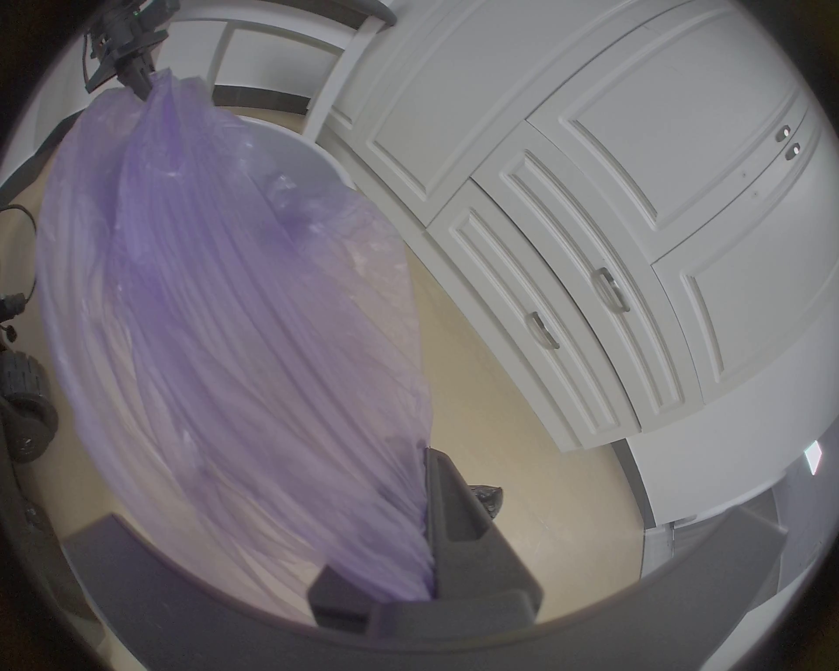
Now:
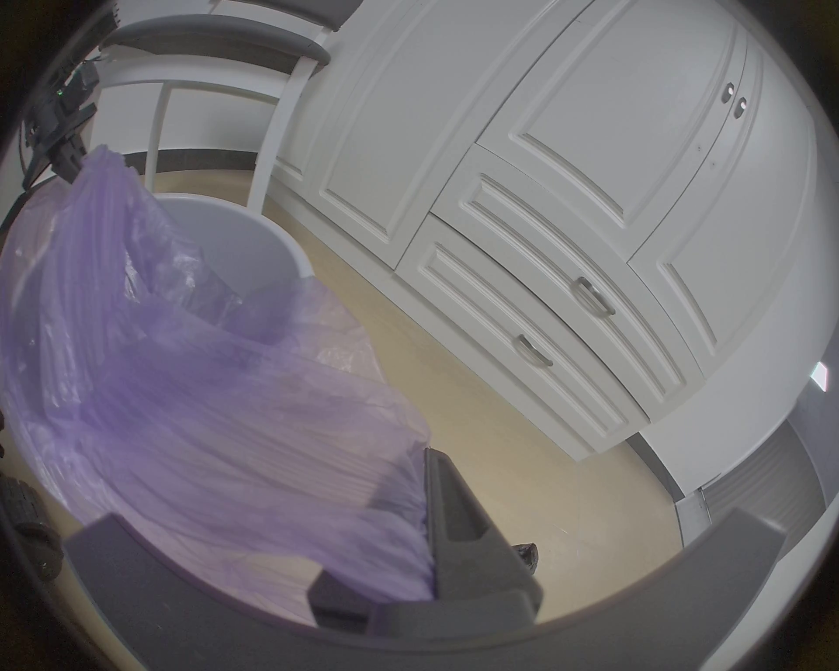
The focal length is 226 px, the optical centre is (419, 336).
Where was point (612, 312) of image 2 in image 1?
[627, 309]
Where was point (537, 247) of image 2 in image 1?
[566, 230]
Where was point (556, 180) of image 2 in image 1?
[597, 170]
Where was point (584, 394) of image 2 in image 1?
[583, 385]
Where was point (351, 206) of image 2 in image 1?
[395, 160]
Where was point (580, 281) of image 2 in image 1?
[601, 271]
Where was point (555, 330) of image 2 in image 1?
[568, 314]
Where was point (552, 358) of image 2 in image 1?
[560, 342]
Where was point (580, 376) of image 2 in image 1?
[583, 366]
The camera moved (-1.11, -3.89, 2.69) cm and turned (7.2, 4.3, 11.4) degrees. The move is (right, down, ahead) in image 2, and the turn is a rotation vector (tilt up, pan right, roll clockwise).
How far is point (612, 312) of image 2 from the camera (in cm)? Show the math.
Same point in image 1: (627, 309)
Lens distortion: too large to triangulate
Estimated depth ≈ 38.3 cm
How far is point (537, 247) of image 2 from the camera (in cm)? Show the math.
Same point in image 1: (566, 230)
Lens distortion: too large to triangulate
Estimated depth ≈ 41.5 cm
